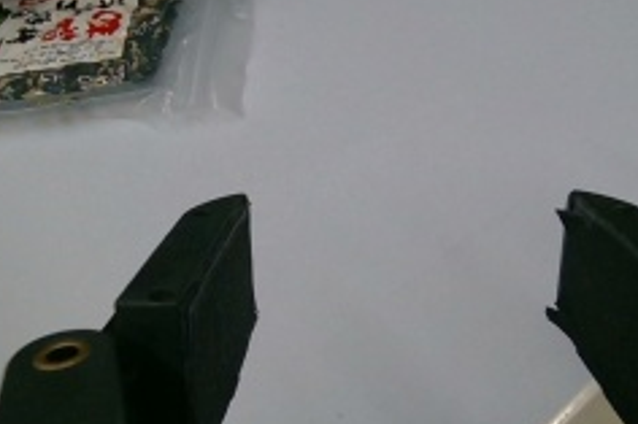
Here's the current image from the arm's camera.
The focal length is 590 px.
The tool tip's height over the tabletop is 0.109 m.
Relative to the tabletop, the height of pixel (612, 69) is 0.000 m.
